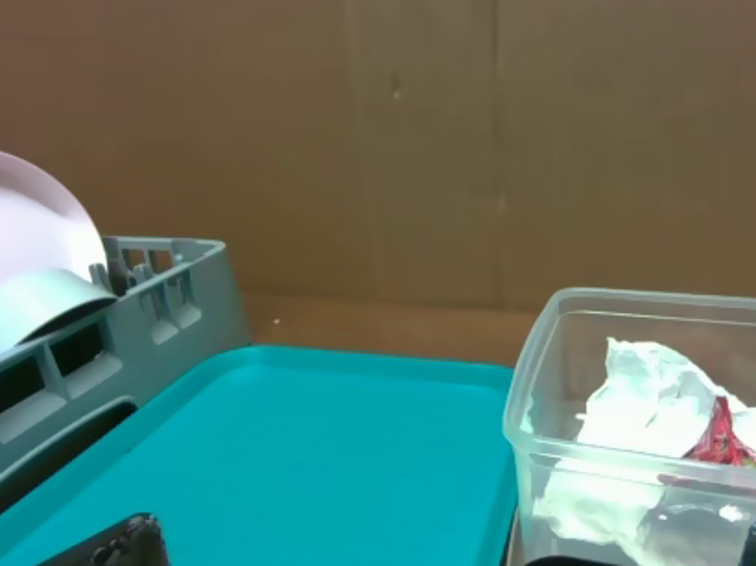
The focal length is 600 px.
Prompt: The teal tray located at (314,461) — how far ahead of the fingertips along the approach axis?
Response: About 10.6 inches

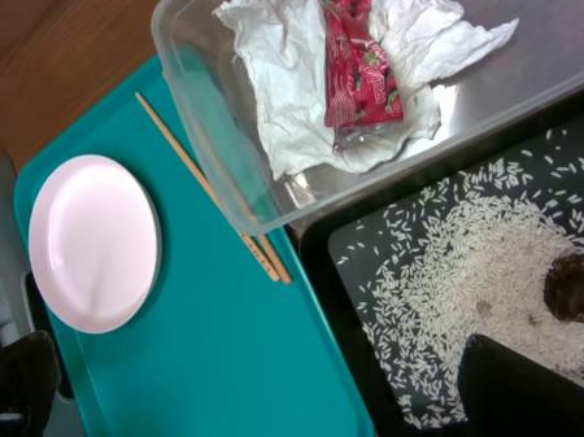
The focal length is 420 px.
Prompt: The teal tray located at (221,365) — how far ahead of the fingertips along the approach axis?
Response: About 8.7 inches

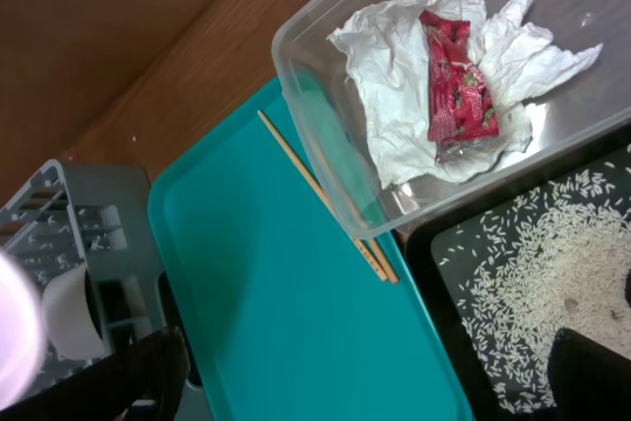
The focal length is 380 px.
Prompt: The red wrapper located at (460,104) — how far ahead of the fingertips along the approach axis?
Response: About 8.9 inches

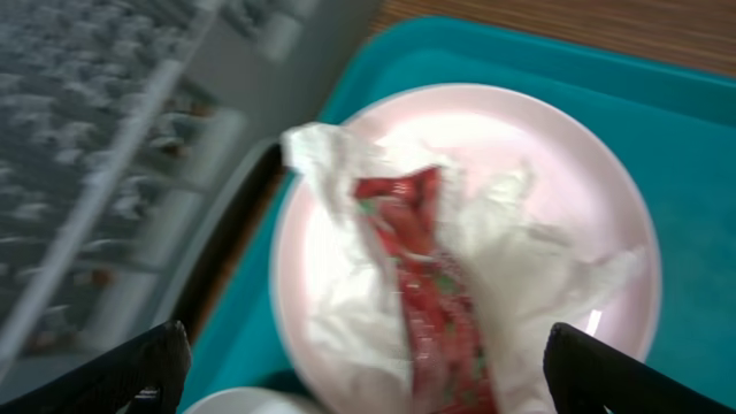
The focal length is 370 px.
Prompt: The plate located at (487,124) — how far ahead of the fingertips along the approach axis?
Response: About 4.8 inches

